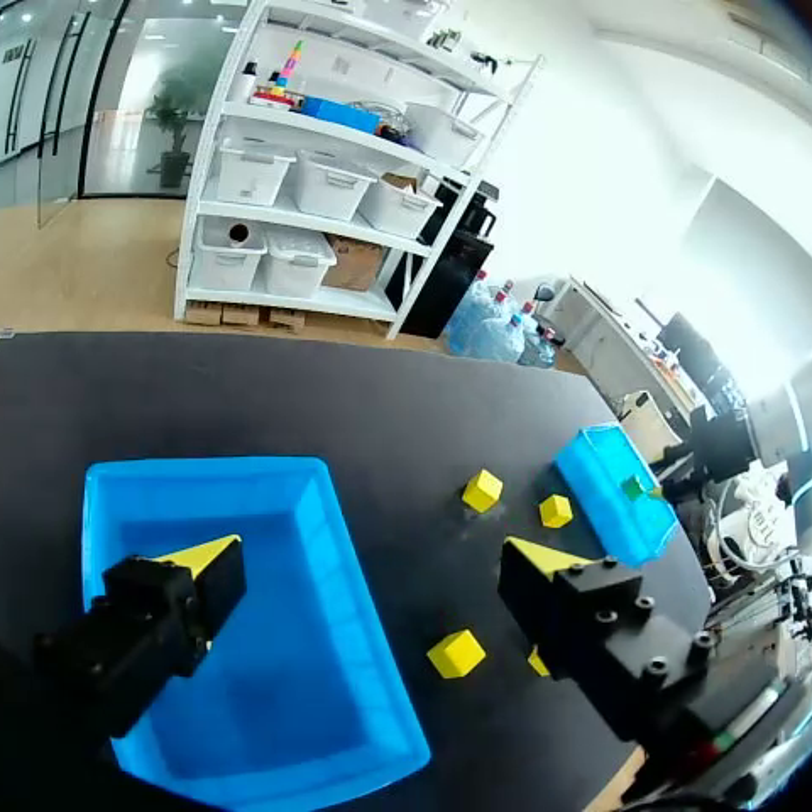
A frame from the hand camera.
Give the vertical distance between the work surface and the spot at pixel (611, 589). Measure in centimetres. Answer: 23.1 cm.
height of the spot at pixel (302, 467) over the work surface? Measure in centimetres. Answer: 6.7 cm.
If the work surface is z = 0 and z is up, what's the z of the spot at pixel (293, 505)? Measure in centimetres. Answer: 1.6 cm.
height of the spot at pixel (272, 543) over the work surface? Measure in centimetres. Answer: 0.0 cm.
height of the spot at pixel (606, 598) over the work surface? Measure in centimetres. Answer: 23.0 cm.
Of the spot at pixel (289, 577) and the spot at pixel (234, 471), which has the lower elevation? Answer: The spot at pixel (289, 577).
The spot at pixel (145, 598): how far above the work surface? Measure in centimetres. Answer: 19.0 cm.
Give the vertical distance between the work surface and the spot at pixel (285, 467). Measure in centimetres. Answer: 6.7 cm.
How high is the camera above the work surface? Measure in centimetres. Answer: 27.5 cm.
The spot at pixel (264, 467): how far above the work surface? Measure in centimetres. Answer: 6.6 cm.
